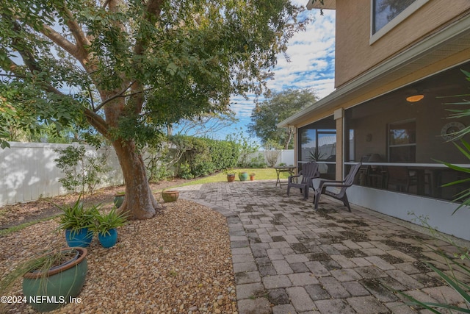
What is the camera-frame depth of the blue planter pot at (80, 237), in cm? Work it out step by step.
Edges: (65, 237), (92, 237)
Actual size across the line of sight ≈ 37.1 cm
Size in the image = 92 − 65 = 27 px
Focal length ≈ 200 px
Depth = focal length × actual size / size in the image = 200 × 37.1 / 27 = 274.8 cm
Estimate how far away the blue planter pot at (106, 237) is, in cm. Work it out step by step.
Edges: (109, 229), (109, 248)
Actual size across the line of sight ≈ 26.1 cm
Size in the image = 248 − 229 = 19 px
Depth = focal length × actual size / size in the image = 200 × 26.1 / 19 = 274.7 cm
